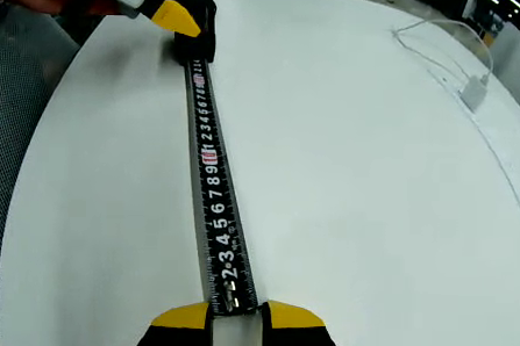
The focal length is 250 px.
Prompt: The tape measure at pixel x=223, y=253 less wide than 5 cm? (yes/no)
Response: yes

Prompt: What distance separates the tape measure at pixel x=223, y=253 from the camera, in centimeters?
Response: 12.9

